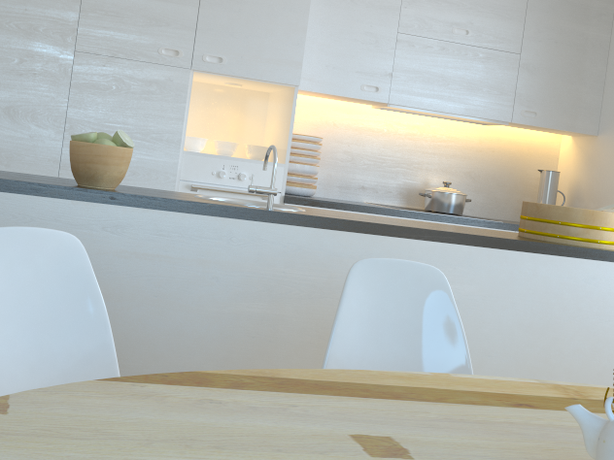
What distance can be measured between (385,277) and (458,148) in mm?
3555

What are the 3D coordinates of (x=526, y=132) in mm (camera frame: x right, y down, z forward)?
(1436, -644, 5701)

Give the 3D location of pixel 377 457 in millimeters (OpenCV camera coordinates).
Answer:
(91, 296, 1153)

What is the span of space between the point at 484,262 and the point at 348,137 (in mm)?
2456

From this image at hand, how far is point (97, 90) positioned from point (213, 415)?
11.0 feet

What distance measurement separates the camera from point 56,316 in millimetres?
1776

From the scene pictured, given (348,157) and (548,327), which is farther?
(348,157)

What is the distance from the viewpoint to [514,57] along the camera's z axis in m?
5.19

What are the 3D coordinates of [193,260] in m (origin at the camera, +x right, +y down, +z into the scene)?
(-0.36, 0.10, 2.72)

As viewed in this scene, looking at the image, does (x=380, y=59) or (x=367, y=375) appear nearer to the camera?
(x=367, y=375)

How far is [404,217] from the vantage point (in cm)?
487

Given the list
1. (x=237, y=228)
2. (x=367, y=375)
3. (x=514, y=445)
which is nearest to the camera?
(x=514, y=445)

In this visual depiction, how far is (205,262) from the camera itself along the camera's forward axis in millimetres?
2735

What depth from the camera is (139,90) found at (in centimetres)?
437

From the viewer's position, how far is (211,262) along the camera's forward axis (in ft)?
8.99

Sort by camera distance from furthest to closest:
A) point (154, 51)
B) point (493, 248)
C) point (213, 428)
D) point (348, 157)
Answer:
point (348, 157)
point (154, 51)
point (493, 248)
point (213, 428)

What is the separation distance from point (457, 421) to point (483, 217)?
429cm

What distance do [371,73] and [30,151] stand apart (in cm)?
196

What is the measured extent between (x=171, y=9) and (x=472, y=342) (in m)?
2.40

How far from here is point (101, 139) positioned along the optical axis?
2711mm

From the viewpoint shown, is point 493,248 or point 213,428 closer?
point 213,428

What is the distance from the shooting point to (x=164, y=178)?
14.6 ft

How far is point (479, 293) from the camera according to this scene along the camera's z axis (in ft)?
9.92
